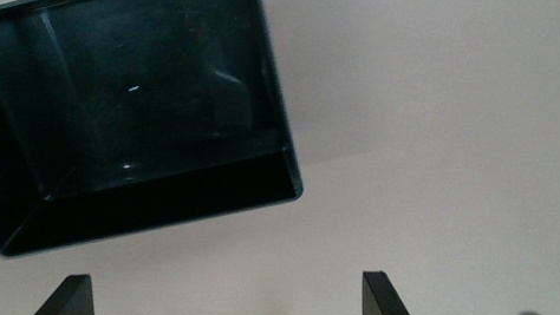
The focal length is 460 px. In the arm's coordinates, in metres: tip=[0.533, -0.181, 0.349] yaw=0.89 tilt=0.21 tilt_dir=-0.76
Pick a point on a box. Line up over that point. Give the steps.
Box: at (136, 99)
Spot straight below the gripper: (249, 63)
Error right in the picture ~ -0.127 m
Error up in the picture ~ -0.039 m
Picture right, in the arm's axes = (cos(yaw), sin(yaw)) = (cos(0.89), sin(0.89)) = (0.629, 0.777)
Picture up, in the arm's axes = (-sin(yaw), cos(yaw)) = (-0.777, 0.629)
Move = error right * picture right + error up * picture up = -0.127 * (0.629, 0.777) + (-0.039) * (-0.777, 0.629) = (-0.050, -0.123) m
Goal = tip + move = (0.533, -0.181) + (-0.050, -0.123) = (0.483, -0.304) m
Distance to move = sqrt((-0.050)**2 + (-0.123)**2) = 0.133 m
Lined up before moving (within 0.02 m)? 0.133 >= 0.02, so no
